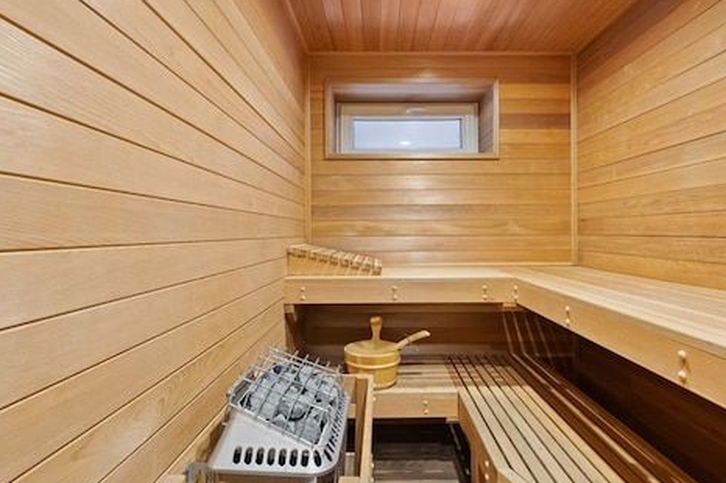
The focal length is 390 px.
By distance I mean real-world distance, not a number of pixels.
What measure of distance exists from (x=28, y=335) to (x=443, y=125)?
8.28ft

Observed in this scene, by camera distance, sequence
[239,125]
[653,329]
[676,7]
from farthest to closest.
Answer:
1. [676,7]
2. [239,125]
3. [653,329]

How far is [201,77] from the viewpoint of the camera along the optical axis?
3.26 feet

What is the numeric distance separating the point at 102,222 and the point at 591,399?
7.29 feet

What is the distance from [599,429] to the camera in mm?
1533

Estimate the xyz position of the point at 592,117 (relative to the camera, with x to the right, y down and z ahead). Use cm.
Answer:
(133, -72, 213)

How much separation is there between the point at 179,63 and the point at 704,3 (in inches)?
72.2

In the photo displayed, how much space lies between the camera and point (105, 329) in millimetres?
679

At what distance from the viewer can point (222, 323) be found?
116cm

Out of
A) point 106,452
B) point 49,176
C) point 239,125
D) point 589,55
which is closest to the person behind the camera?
point 49,176

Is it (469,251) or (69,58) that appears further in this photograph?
(469,251)

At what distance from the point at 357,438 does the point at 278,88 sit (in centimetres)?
146

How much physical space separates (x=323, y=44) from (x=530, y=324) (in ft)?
6.95

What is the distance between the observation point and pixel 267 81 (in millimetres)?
1560

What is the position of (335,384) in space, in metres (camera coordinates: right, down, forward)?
(-0.08, 0.47, 1.32)

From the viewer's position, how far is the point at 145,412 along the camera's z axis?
81 centimetres

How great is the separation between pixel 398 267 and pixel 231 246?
123 cm

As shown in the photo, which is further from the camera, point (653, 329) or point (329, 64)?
point (329, 64)

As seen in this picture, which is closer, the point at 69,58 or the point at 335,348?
the point at 69,58

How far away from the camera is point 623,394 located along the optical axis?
6.32 ft

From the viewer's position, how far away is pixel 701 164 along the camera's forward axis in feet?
4.56

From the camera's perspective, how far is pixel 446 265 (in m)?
2.32

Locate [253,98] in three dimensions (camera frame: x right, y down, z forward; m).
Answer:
(-0.39, -0.52, 1.39)
